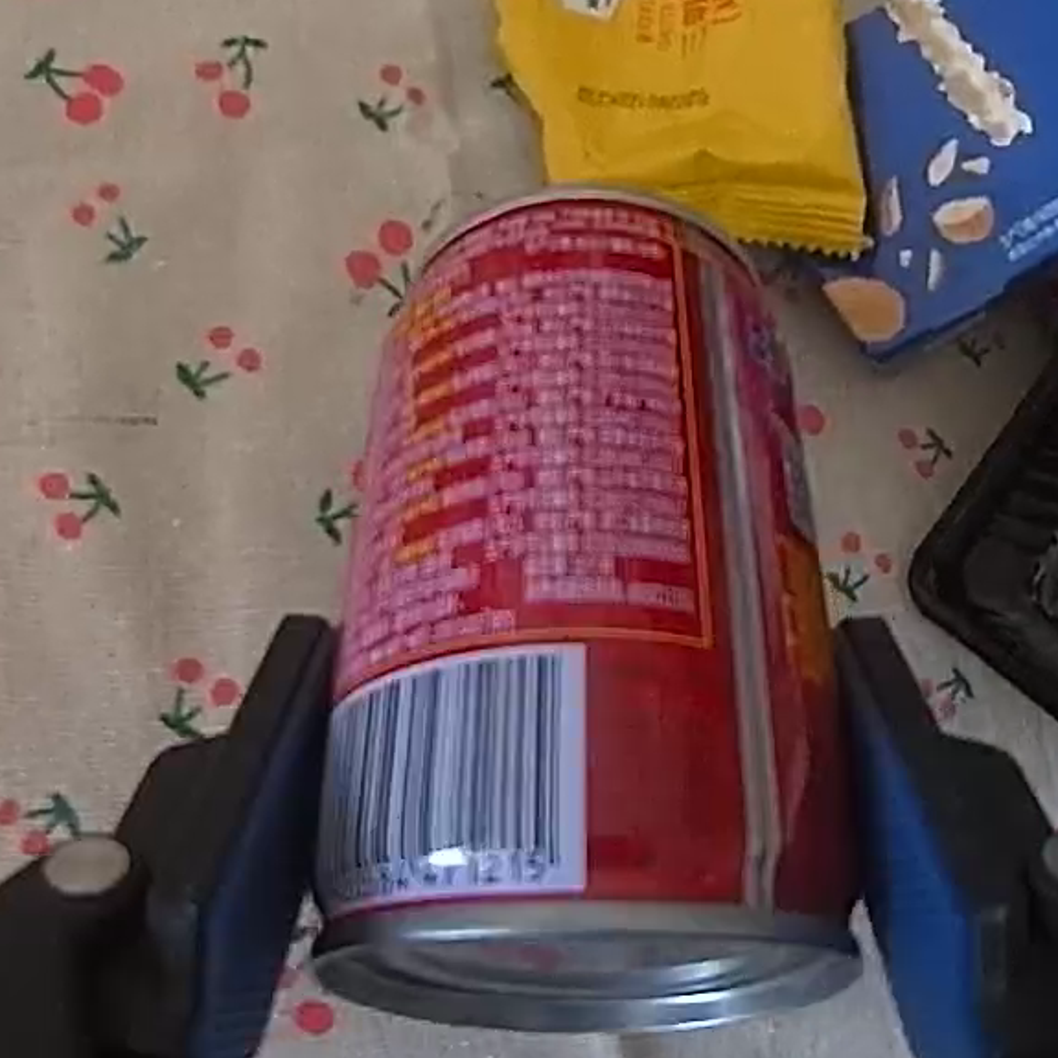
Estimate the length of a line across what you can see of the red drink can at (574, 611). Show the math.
Real size ≈ 4.5 cm
Edges: (341, 617), (827, 605)
Apparent size = √((827 − 341)² + (617 − 605)²) = 486 px
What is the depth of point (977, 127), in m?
0.19
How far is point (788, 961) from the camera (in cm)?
8.6
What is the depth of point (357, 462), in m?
0.18
